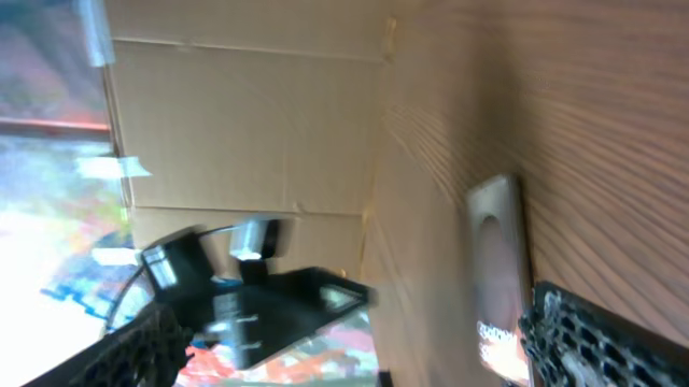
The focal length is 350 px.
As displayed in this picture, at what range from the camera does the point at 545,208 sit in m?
0.250

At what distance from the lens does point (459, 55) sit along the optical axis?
407mm

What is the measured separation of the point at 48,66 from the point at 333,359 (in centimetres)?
108.9

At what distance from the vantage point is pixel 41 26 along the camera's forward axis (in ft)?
2.274

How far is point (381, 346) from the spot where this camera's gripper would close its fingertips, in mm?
671

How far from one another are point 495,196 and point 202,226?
2.578ft

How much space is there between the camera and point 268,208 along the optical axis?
892mm

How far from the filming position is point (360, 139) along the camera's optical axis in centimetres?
83.4

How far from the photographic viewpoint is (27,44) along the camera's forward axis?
0.705m

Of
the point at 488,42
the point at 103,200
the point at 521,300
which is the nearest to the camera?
the point at 521,300

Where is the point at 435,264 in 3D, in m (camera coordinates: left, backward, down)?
(-0.120, -0.446, 0.094)

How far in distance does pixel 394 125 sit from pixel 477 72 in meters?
0.330

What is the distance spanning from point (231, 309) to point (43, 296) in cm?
102.2

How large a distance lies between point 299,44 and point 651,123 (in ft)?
2.209

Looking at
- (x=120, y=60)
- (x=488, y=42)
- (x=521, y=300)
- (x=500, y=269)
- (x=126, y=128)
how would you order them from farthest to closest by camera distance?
1. (x=126, y=128)
2. (x=120, y=60)
3. (x=488, y=42)
4. (x=500, y=269)
5. (x=521, y=300)

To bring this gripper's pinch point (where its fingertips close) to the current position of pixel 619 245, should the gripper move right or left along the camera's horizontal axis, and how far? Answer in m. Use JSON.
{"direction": "right", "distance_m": 0.153}

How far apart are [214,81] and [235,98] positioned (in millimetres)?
54

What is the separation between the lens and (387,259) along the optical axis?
694 millimetres

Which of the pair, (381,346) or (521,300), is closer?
(521,300)

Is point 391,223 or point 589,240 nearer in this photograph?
point 589,240

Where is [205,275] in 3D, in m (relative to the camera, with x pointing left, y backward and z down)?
(0.140, -0.359, 0.087)

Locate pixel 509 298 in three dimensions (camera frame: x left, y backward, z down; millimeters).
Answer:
(-132, -272, 84)

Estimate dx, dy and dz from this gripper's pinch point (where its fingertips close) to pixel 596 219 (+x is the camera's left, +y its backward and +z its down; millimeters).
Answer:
(-152, -110, -18)

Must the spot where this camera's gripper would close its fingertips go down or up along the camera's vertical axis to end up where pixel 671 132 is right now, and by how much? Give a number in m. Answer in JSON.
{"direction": "up", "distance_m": 0.063}

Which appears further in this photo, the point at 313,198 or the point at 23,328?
the point at 23,328

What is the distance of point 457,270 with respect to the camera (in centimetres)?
38.5

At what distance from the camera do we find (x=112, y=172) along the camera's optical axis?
2.720ft
